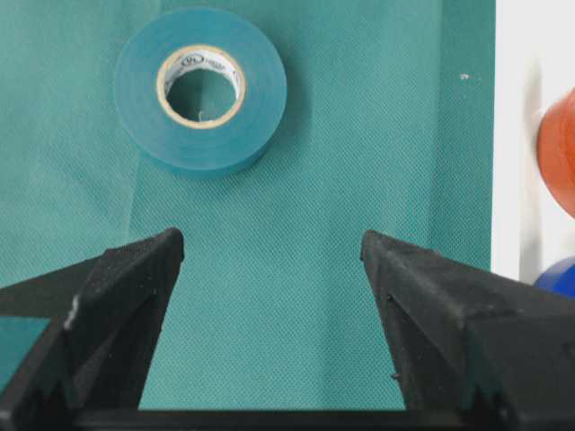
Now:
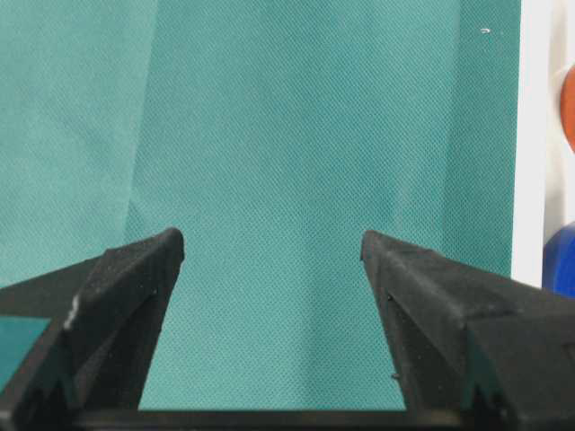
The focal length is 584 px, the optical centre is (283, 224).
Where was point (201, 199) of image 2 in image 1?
[196, 241]
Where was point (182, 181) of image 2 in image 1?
[177, 224]
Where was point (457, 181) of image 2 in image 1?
[440, 220]
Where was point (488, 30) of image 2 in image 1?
[467, 76]
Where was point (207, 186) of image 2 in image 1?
[201, 228]
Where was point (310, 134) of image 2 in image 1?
[299, 177]
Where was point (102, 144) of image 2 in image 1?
[101, 189]
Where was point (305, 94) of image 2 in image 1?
[293, 139]
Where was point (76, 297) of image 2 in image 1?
on the gripper
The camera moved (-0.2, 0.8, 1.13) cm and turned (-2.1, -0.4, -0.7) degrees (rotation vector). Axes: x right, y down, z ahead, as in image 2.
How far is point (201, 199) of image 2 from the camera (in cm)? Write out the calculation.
Same point in image 1: (196, 241)
Lens distortion: small
Without the rotation = (196, 241) rotated by (2.1, 0.4, 0.7) degrees = (200, 219)
Disparity in y = 219 − 199 = 20 px
Pixels from centre = 219 − 224 = -5 px
Depth = (focal length × move down − pixels from centre × move ahead) / disparity = (584 × 0.8 − (-5) × 1.13) / 20 = (467.2 − (-5.65)) / 20 = 472.85 / 20 = 23.6 cm
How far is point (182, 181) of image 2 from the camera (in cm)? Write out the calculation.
Same point in image 1: (177, 224)
Lens distortion: small
Without the rotation = (177, 224) rotated by (2.1, 0.4, 0.7) degrees = (181, 201)
Disparity in y = 201 − 181 = 20 px
Pixels from centre = 201 − 224 = -23 px
Depth = (focal length × move down − pixels from centre × move ahead) / disparity = (584 × 0.8 − (-23) × 1.13) / 20 = (467.2 − (-25.99)) / 20 = 493.19 / 20 = 24.7 cm
